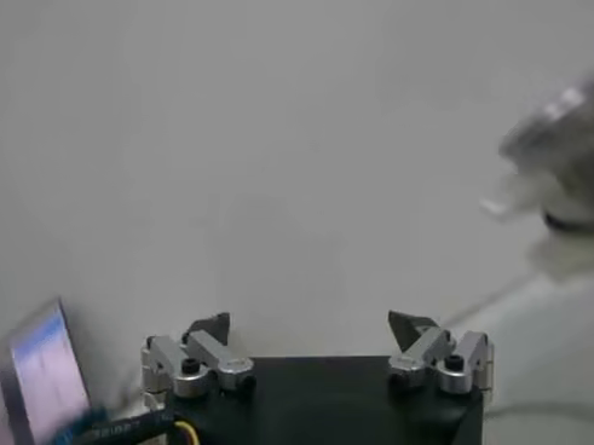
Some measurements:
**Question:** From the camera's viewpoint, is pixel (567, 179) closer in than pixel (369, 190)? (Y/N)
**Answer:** Y

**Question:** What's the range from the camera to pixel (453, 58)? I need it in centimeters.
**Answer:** around 61.0cm

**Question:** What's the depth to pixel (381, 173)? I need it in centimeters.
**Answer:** around 65.2cm

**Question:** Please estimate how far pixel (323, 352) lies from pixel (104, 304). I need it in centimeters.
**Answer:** around 45.1cm

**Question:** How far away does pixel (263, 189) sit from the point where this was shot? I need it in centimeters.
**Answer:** around 69.8cm

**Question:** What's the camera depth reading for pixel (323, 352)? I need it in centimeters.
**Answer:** around 69.9cm

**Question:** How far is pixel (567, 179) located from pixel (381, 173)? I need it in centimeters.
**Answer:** around 39.3cm

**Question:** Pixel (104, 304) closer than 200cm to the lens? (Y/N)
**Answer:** Y

